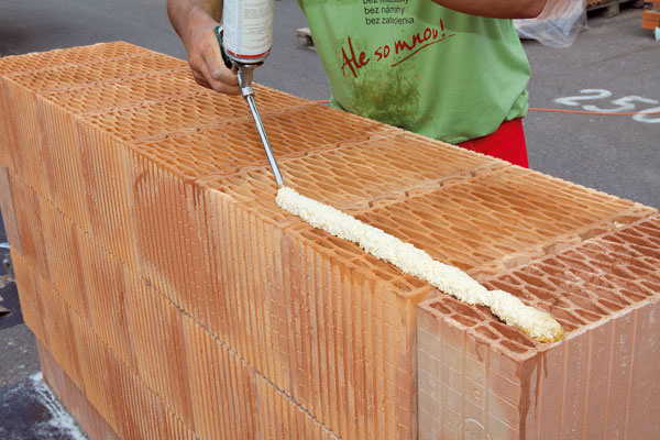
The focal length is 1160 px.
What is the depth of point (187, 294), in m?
1.81
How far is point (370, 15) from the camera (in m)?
2.04
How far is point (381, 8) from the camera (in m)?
2.02
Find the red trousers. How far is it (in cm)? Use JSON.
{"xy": [503, 143], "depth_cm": 215.3}
